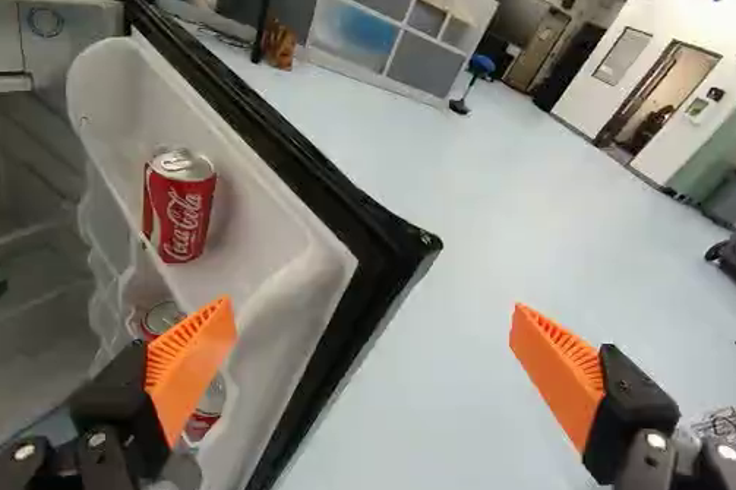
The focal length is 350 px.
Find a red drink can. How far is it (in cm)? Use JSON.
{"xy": [179, 177], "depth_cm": 28.4}
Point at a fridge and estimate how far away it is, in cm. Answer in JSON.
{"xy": [46, 78], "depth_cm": 45.3}
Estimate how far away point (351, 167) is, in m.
2.105
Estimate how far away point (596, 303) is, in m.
1.993
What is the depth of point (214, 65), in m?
0.319
